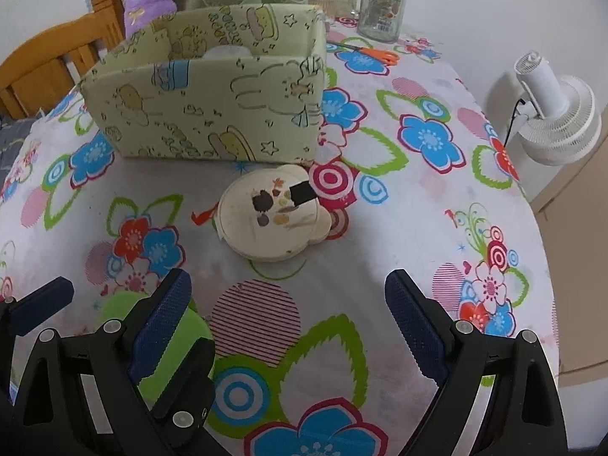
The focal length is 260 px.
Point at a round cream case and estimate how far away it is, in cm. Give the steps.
Position in the image: (270, 216)
Edges: (223, 239), (314, 191)
Span in the image = √((314 − 223)² + (239 − 191)²) = 103 px
True span ≈ 7.5 cm
Depth = focal length × true span ÷ span in the image = 260 × 7.5 ÷ 103 = 18.9 cm
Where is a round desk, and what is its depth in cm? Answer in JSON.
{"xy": [437, 206], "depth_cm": 19.6}
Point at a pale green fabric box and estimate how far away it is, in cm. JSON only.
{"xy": [209, 97], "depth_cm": 15.7}
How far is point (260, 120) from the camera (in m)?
0.175
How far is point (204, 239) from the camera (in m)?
0.183
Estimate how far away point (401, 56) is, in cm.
35.4
